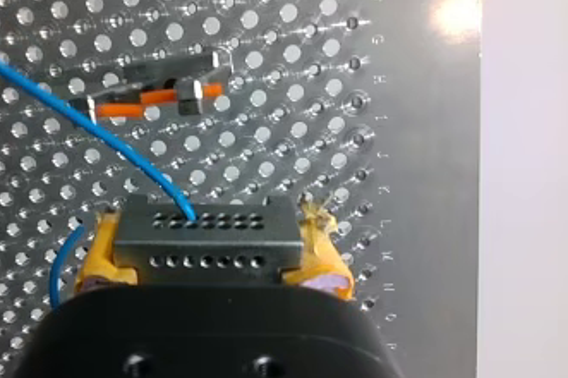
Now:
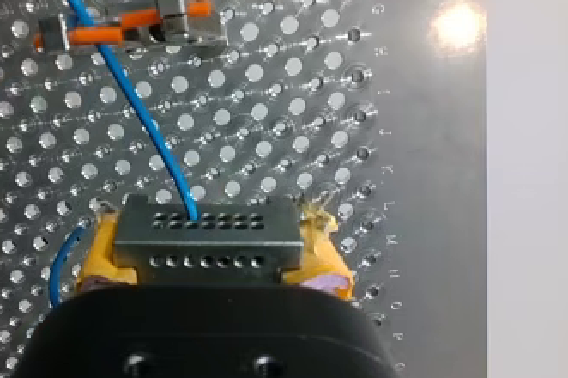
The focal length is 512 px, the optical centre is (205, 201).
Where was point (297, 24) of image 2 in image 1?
[300, 53]
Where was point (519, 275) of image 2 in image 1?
[509, 289]
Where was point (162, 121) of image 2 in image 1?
[169, 142]
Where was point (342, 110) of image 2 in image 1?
[341, 134]
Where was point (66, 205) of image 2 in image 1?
[77, 220]
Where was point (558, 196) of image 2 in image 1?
[548, 216]
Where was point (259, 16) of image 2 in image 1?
[264, 45]
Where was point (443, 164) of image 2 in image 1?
[438, 185]
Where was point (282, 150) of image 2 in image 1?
[284, 170]
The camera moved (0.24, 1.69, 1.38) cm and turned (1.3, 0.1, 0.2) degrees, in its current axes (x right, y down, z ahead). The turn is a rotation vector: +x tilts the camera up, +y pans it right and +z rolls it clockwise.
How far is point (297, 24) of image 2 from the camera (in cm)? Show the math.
Same point in image 1: (300, 53)
Lens distortion: small
Without the rotation = (300, 53) rotated by (-1.3, -0.1, -0.2) degrees = (298, 65)
Shift in y = 65 - 24 = 41 px
Pixels from centre = 65 - 201 = -136 px
Depth = (focal length × move down - pixels from centre × move ahead) / shift = (512 × 1.69 - (-136) × 1.38) / 41 = (865.28 - (-187.68)) / 41 = 1052.96 / 41 = 25.7 cm
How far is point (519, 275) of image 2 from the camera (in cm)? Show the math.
Same point in image 1: (509, 289)
Lens distortion: small
Without the rotation = (509, 289) rotated by (-1.3, -0.1, -0.2) degrees = (509, 300)
Shift in y = 300 - 275 = 25 px
Pixels from centre = 300 - 201 = 99 px
Depth = (focal length × move down - pixels from centre × move ahead) / shift = (512 × 1.69 - 99 × 1.38) / 25 = (865.28 - 136.62) / 25 = 728.66 / 25 = 29.1 cm
